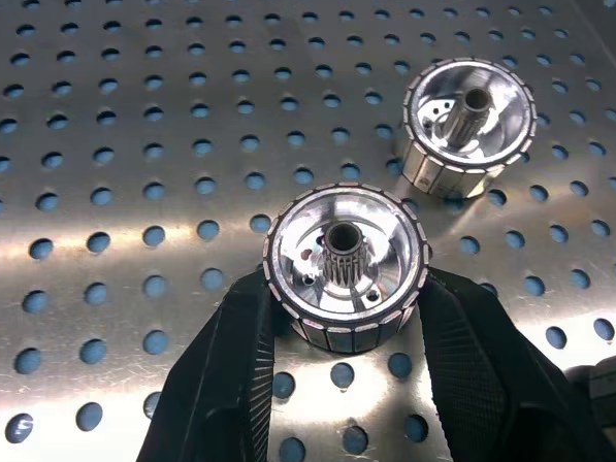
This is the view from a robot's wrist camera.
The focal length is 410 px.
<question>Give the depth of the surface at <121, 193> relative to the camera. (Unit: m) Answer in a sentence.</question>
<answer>The camera's distance to the surface at <121, 193> comes out to 0.13 metres.</answer>
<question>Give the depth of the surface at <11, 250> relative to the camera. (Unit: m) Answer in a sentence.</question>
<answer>The camera's distance to the surface at <11, 250> comes out to 0.12 metres.</answer>
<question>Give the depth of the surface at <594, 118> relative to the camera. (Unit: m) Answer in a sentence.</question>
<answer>The camera's distance to the surface at <594, 118> comes out to 0.16 metres.</answer>
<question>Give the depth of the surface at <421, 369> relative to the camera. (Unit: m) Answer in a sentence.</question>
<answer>The camera's distance to the surface at <421, 369> comes out to 0.11 metres.</answer>
